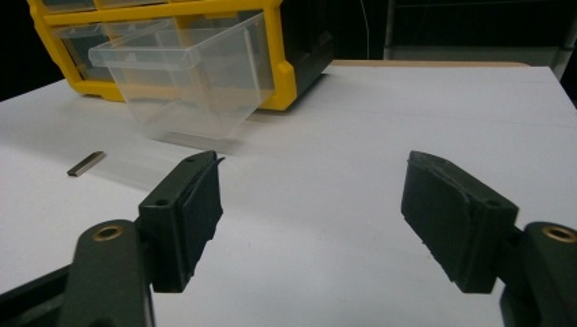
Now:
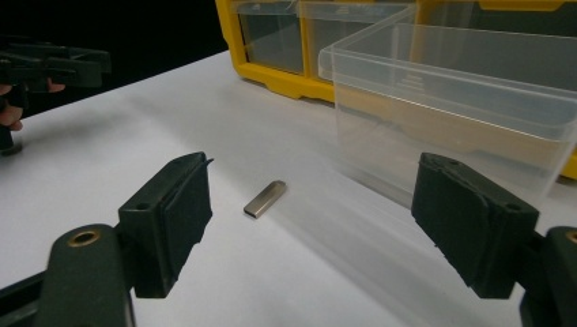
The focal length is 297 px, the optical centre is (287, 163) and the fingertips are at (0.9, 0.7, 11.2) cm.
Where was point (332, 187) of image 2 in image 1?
[140, 147]
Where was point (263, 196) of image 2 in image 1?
[84, 162]
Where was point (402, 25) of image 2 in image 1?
[161, 31]
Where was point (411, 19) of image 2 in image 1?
[172, 27]
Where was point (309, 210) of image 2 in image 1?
[119, 162]
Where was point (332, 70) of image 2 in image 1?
[104, 60]
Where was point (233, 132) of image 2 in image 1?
[68, 132]
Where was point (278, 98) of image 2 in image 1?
[112, 104]
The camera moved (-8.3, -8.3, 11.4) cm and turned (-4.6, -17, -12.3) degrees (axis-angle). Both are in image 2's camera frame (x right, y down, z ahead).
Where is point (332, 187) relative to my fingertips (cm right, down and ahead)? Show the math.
Same point in image 1: (140, 147)
Lens distortion: small
Without the rotation = (140, 147) rotated by (4.6, 17, 12.3) degrees = (245, 106)
Shift in x = 245 − 332 = -87 px
Pixels from centre = 245 − 287 = -42 px
Depth = (focal length × move right − pixels from centre × move ahead) ÷ shift = (297 × (-8.3) − (-42) × 11.4) ÷ (-87) = (-2465.1 − (-478.8)) ÷ (-87) = -1986.3 ÷ (-87) = 22.8 cm
Right of the camera = (x − centre x) × depth ÷ focal length = (332 − 287) × 22.8 ÷ 297 = 3.5 cm
Down from the camera = (y − centre y) × depth ÷ focal length = (187 − 163) × 22.8 ÷ 297 = 1.8 cm
Offset = (right, down, depth) − fingertips = (3.5, 1.8, 22.8) − (0.9, 0.7, 11.2) = (2.6, 1.1, 11.6) cm
Between the fingers? no
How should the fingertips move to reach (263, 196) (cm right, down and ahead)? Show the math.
Same point in image 1: (84, 162)
Lens distortion: small
Without the rotation = (84, 162) rotated by (4.6, 17, 12.3) degrees = (199, 111)
Shift in y = 111 − 196 = -85 px
Pixels from centre = 111 − 163 = -52 px
Depth = (focal length × move down − pixels from centre × move ahead) ÷ shift = (297 × (-8.3) − (-52) × 11.4) ÷ (-85) = (-2465.1 − (-592.8)) ÷ (-85) = -1872.3 ÷ (-85) = 22.0 cm
Right of the camera = (x − centre x) × depth ÷ focal length = (263 − 287) × 22.0 ÷ 297 = -1.8 cm
Down from the camera = (y − centre y) × depth ÷ focal length = (196 − 163) × 22.0 ÷ 297 = 2.4 cm
Offset = (right, down, depth) − fingertips = (-1.8, 2.4, 22.0) − (0.9, 0.7, 11.2) = (-2.7, 1.7, 10.8) cm
Between the fingers? no
